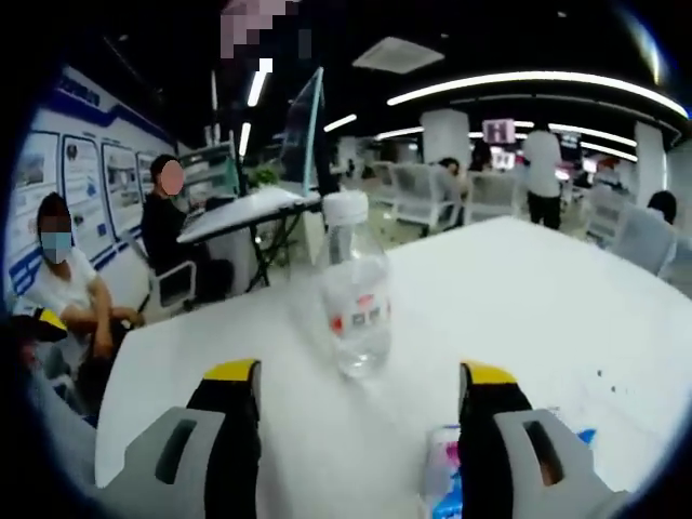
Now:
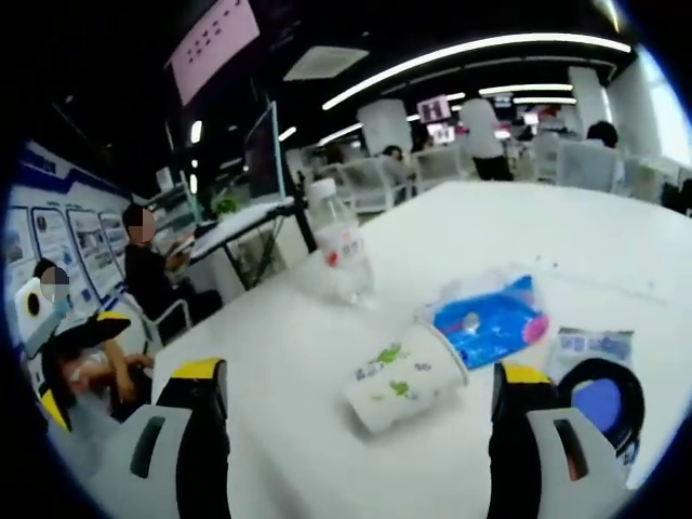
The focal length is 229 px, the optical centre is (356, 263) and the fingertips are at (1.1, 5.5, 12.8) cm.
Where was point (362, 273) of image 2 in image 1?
[376, 344]
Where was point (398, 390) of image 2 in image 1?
out of view
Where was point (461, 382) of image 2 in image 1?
out of view
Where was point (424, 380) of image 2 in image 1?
out of view
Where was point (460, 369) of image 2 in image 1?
out of view
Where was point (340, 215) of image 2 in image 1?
[363, 254]
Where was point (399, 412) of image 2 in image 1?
out of view
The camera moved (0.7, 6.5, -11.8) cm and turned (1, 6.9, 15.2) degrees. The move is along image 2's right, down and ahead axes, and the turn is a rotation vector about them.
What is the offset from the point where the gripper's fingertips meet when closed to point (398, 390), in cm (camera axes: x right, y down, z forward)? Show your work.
Match in image 1: out of view, so can't triangulate
Estimated depth: about 13.7 cm
Right of the camera: about 2.8 cm
Down from the camera: about 8.7 cm
From the fingertips = (right, down, depth) - fingertips = (2.8, 8.7, 13.7) - (1.1, 5.5, 12.8) = (1.7, 3.2, 0.9) cm
Between the fingers? no
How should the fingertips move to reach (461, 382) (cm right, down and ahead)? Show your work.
Match in image 1: out of view, so can't triangulate
Estimated depth: about 13.9 cm
Right of the camera: about 7.6 cm
Down from the camera: about 8.7 cm
From the fingertips = (right, down, depth) - fingertips = (7.6, 8.7, 13.9) - (1.1, 5.5, 12.8) = (6.5, 3.2, 1.1) cm
Between the fingers? no
